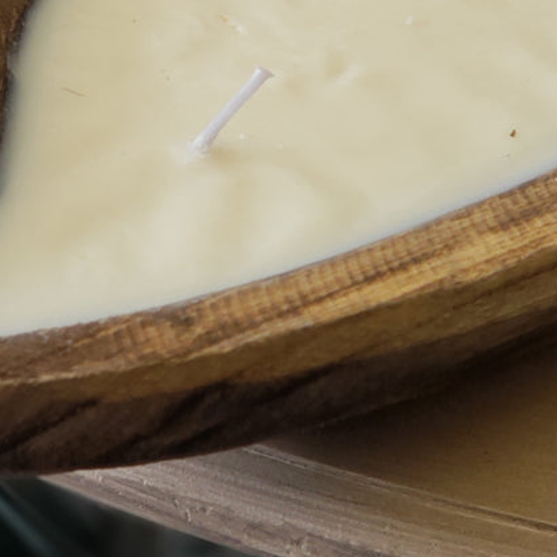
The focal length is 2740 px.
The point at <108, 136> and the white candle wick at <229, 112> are 2 cm apart.
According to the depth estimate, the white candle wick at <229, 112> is 51 cm from the camera.
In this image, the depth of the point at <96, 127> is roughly 51 cm.
